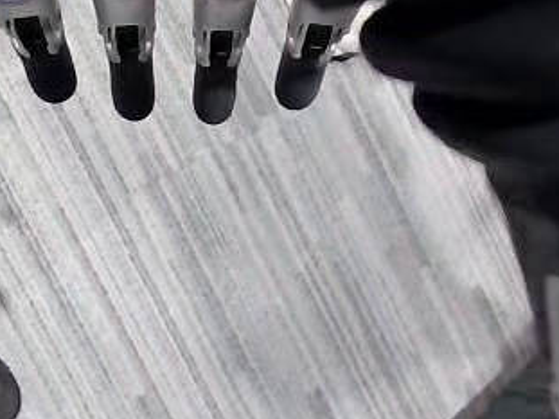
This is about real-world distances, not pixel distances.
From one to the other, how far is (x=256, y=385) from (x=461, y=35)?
1.829 ft

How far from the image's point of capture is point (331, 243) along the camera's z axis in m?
0.67

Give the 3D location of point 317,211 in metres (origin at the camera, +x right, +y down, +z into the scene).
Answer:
(0.043, 0.002, 0.665)

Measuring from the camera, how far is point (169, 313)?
1.805 feet

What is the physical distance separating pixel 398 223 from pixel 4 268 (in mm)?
472

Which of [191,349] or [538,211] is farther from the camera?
[191,349]

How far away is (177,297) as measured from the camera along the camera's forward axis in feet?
1.83

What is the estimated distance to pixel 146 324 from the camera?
536 mm

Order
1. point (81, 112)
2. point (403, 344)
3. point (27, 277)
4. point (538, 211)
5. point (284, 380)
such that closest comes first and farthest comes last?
1. point (538, 211)
2. point (27, 277)
3. point (81, 112)
4. point (284, 380)
5. point (403, 344)

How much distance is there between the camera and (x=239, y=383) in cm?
57.3

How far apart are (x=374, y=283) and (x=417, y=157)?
186 millimetres

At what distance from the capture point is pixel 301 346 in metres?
0.62

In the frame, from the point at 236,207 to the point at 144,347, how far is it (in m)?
0.18

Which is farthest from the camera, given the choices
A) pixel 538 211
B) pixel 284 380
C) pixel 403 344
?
pixel 403 344

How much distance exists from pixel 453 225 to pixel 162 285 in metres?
0.41

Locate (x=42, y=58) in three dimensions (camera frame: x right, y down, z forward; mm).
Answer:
(-64, -41, 142)

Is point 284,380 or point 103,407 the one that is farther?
point 284,380

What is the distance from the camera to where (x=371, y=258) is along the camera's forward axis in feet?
2.27

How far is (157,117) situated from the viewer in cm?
58.5

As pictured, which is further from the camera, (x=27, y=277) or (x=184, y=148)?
(x=184, y=148)

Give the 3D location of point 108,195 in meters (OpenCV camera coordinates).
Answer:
(-0.175, -0.016, 0.542)

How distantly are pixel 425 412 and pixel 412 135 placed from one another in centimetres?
35.1

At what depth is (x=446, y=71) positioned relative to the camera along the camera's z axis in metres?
0.07
